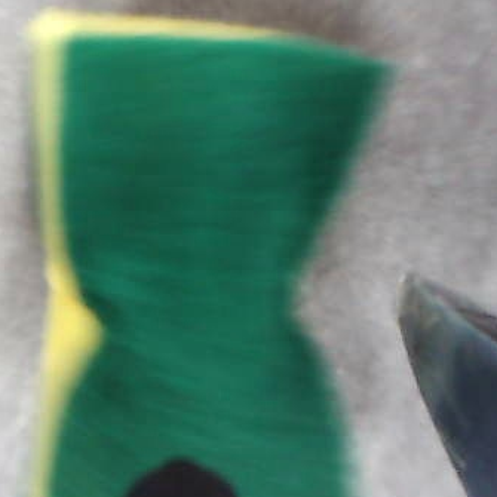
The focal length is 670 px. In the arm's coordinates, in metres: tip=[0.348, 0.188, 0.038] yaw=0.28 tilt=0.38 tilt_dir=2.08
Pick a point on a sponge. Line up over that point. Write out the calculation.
Sponge: pixel (189, 282)
Going straight down, the gripper lands at: (170, 290)
Offset right in the image: about 0.004 m
Offset up in the image: about 0.002 m
Image right, in the arm's axes = (cos(yaw), sin(yaw)) = (cos(0.28), sin(0.28)) = (0.961, 0.276)
Image up, in the arm's axes = (-sin(yaw), cos(yaw)) = (-0.276, 0.961)
Move = offset right * image right + offset up * image up = 0.004 * (0.961, 0.276) + 0.002 * (-0.276, 0.961) = (0.003, 0.003) m
Goal = tip + move = (0.348, 0.188) + (0.003, 0.003) = (0.351, 0.191) m
Distance to move = sqrt(0.003^2 + 0.003^2) = 0.004 m
Lined up before moving (within 0.02 m)? 0.004 < 0.02, so yes
